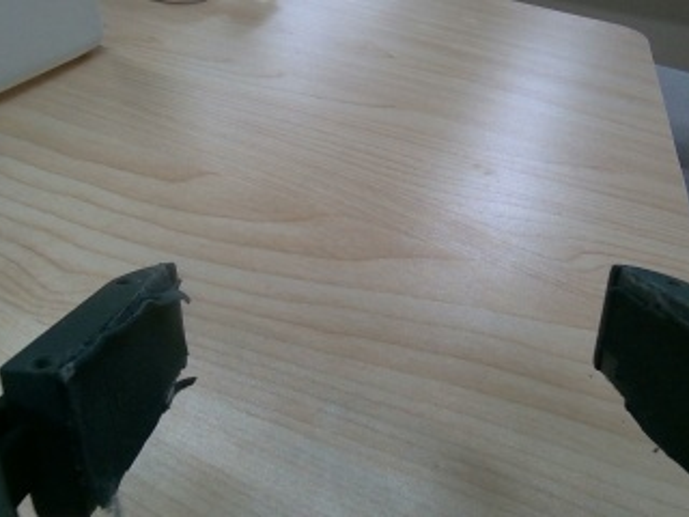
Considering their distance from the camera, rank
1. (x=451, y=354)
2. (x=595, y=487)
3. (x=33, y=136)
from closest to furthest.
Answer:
(x=595, y=487) < (x=451, y=354) < (x=33, y=136)

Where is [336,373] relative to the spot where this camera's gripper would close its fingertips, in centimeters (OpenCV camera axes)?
(-1.3, 3.7, 6.4)

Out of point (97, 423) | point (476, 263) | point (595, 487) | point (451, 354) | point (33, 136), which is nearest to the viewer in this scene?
point (97, 423)

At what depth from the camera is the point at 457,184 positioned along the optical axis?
0.848 ft

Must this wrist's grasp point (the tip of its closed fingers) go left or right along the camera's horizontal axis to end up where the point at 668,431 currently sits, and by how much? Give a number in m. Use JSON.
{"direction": "right", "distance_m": 0.043}

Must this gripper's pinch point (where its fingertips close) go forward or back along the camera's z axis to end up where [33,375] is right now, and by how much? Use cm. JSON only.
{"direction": "back", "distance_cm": 5.3}

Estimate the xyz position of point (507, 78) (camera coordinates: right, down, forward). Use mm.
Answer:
(121, -134, 345)

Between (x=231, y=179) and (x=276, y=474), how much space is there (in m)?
0.15

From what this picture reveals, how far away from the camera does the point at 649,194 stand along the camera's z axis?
0.867 feet

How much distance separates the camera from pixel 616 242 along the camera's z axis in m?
0.24

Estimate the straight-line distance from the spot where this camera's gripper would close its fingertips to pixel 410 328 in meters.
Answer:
0.09

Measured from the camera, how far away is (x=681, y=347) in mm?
73

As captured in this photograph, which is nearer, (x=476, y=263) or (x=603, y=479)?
(x=603, y=479)

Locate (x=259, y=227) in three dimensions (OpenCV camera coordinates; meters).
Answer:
(-0.040, -0.015, 0.224)

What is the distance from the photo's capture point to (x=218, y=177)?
24.7 cm

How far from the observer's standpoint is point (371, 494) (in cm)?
14.9

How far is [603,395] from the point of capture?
0.588ft

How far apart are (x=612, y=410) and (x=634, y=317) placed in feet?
0.38

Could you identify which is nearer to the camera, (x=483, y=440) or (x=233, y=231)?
(x=483, y=440)

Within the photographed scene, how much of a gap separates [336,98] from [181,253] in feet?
0.52

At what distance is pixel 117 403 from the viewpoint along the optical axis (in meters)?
0.07

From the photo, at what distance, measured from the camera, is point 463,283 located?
0.21 m

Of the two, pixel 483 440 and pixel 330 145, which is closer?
pixel 483 440

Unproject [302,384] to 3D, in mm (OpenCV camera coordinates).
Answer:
(-15, 46, 172)

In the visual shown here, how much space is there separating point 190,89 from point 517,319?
24.3 centimetres

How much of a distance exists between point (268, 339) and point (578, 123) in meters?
0.26

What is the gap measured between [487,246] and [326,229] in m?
0.08
